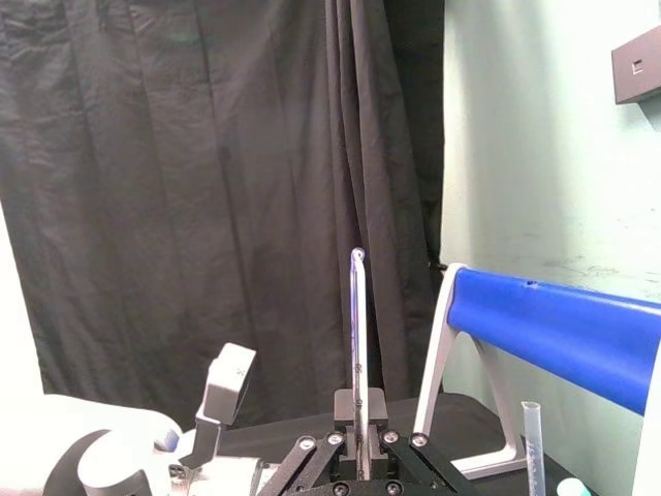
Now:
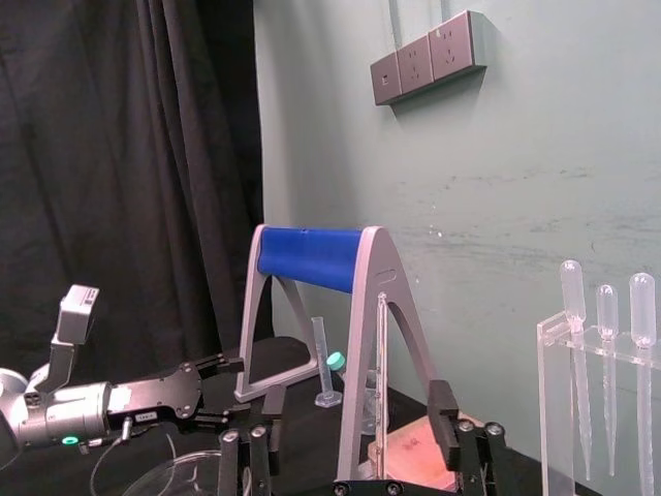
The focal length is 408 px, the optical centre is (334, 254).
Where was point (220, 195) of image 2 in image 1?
[397, 218]
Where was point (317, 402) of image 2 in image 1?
out of view
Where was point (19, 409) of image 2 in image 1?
[163, 480]
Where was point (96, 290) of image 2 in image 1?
[251, 357]
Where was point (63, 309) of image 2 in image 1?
[210, 381]
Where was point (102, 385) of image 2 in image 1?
[253, 462]
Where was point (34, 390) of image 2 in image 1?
[178, 463]
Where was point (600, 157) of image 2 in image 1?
out of view
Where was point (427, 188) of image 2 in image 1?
out of view
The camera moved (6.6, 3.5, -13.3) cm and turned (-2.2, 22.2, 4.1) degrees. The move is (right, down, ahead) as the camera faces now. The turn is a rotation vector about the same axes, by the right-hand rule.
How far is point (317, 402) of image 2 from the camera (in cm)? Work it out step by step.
Match in image 1: out of view, so can't triangulate
Estimated depth ≈ 62.3 cm
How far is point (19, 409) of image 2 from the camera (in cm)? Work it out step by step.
Match in image 1: (163, 480)
Lens distortion: small
With the camera's turn undone = (163, 480) rotated by (2.2, -22.2, -4.1) degrees = (-41, 541)
Shift in y = 541 − 409 = 132 px
Pixels from centre = 541 − 254 = 287 px
Depth = (focal length × move down − pixels from centre × move ahead) ÷ shift = (408 × 3.5 − 287 × (-13.3)) ÷ 132 = (1428 − (-3817.1)) ÷ 132 = 5245.1 ÷ 132 = 39.7 cm
